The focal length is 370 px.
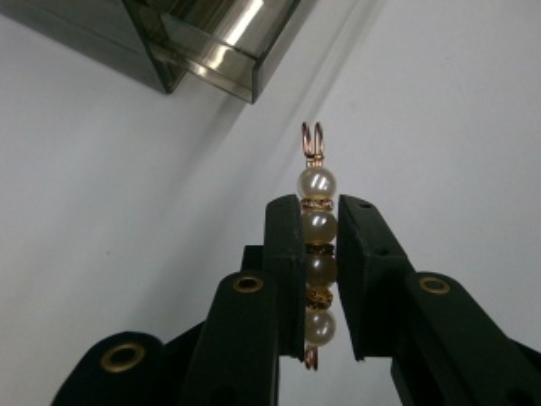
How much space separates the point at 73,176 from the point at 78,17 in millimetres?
84

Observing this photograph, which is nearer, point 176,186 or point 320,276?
point 320,276

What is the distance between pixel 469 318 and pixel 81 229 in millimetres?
202

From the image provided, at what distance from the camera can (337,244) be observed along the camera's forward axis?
0.318 feet

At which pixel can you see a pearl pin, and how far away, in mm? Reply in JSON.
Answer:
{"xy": [318, 246], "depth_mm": 96}

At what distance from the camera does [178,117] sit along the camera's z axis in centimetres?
22.4

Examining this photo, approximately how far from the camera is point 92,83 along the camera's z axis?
0.229m

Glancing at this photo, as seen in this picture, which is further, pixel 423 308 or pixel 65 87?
pixel 65 87

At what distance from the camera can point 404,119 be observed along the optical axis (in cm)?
22.6

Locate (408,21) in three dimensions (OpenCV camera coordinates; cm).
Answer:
(9.4, -12.3, 24.4)

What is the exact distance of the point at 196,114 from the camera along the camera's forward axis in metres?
0.225

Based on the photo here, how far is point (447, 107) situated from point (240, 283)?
0.209 m

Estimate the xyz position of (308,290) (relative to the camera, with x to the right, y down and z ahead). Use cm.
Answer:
(1.0, 2.2, 9.3)

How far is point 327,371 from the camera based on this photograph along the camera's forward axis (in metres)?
0.190

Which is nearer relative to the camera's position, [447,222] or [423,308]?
[423,308]

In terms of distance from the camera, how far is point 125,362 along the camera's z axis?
57 millimetres

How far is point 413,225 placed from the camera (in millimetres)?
209

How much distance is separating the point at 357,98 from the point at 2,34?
0.747 feet
